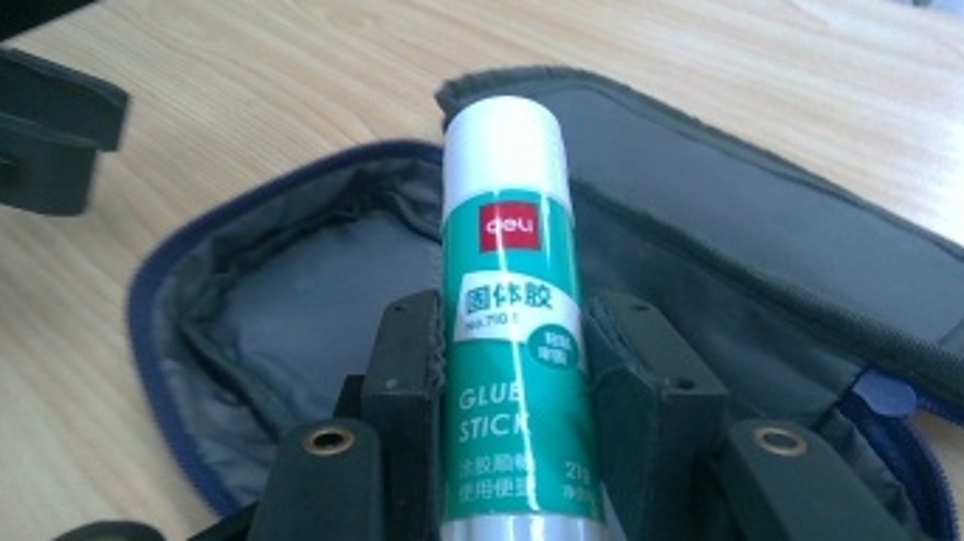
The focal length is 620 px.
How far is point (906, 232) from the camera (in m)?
0.208
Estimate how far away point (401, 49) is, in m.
0.340
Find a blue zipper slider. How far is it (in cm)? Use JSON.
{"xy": [878, 404], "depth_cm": 15.3}
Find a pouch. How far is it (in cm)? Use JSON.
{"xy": [852, 325], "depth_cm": 15.5}
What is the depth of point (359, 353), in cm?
20.4
